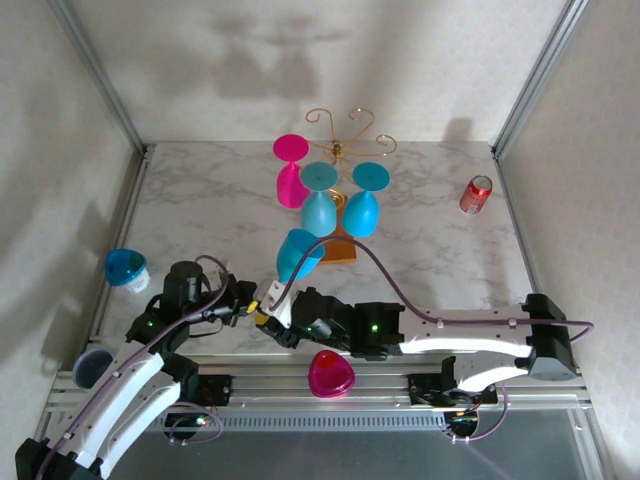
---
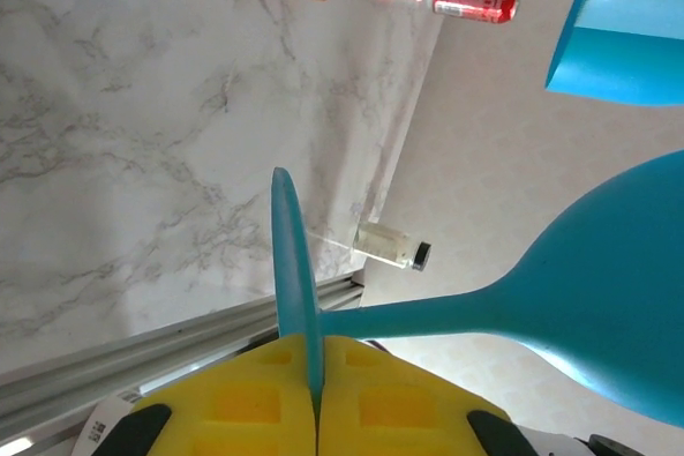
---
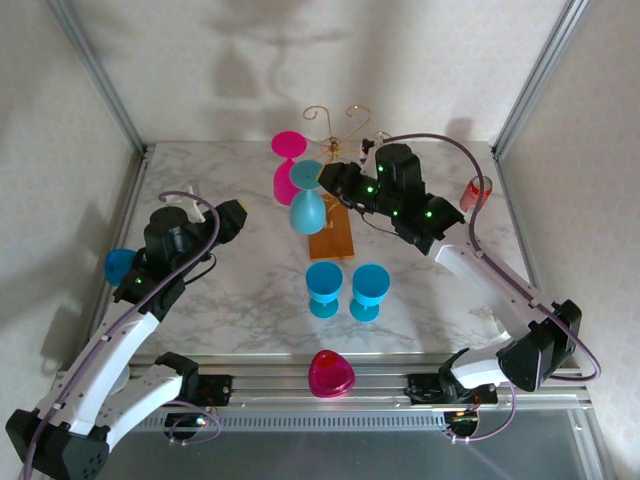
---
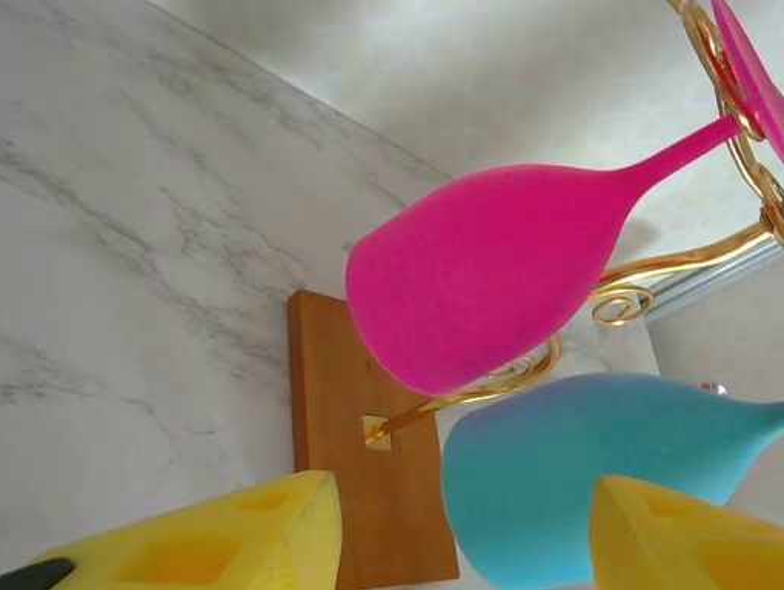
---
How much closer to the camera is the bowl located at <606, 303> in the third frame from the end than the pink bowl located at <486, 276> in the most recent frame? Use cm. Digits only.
11.4
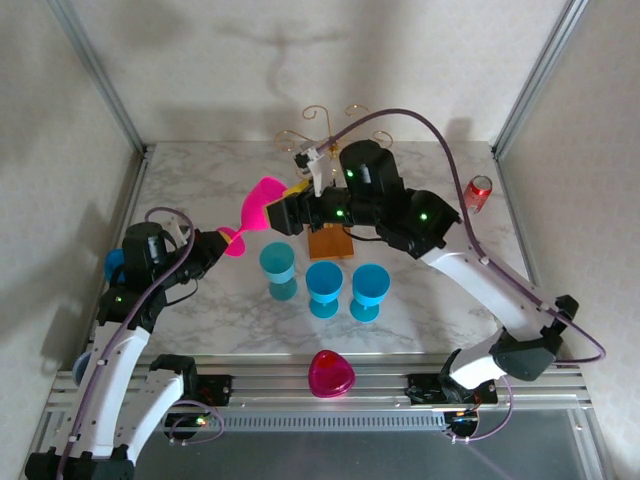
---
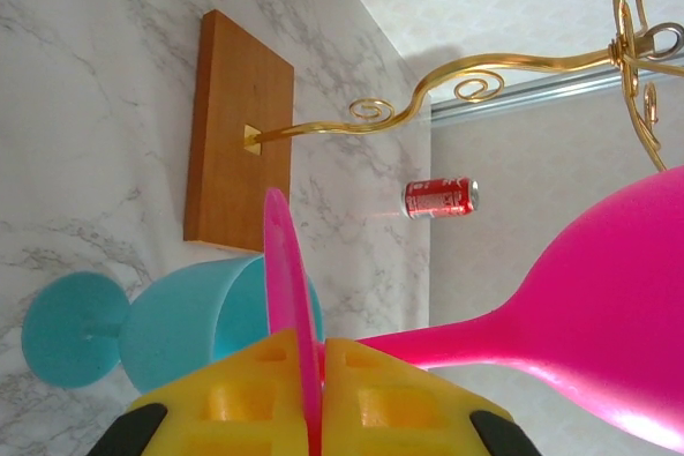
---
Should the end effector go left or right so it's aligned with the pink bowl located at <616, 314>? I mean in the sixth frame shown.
right
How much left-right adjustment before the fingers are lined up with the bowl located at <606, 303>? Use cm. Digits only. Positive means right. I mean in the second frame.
7.1
